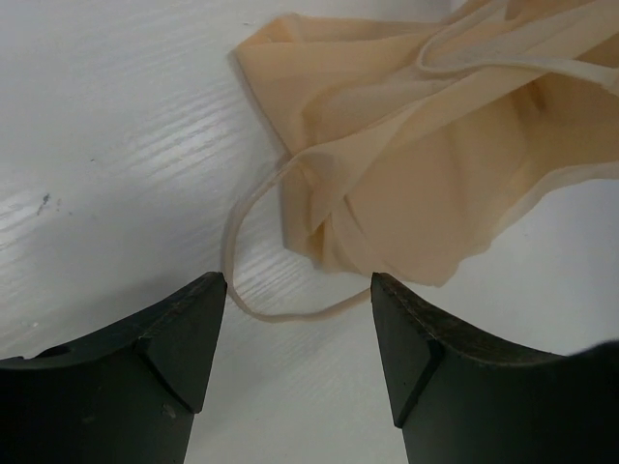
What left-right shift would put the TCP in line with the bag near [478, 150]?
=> right: 11.7 centimeters
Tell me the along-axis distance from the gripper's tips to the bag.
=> ~12.2 centimeters
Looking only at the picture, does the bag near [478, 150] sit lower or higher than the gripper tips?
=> higher
